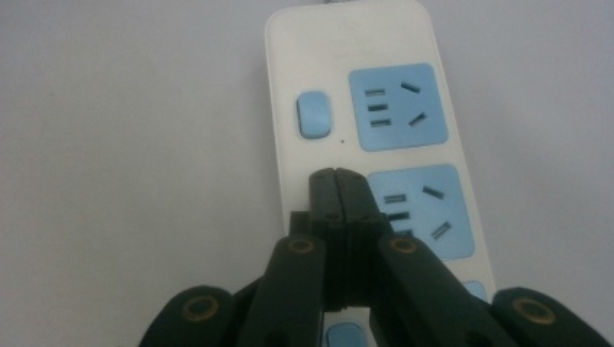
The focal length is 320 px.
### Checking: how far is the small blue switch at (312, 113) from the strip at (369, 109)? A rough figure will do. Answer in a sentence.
The small blue switch and the strip sit about 23mm from each other.

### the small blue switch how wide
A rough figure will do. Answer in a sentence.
The small blue switch has a width of 12mm.

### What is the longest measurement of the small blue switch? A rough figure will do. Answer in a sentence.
Physically, the small blue switch is about 18mm in length.

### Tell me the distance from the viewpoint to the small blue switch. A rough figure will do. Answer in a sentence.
Along the camera's viewing axis, the small blue switch is 120mm out.

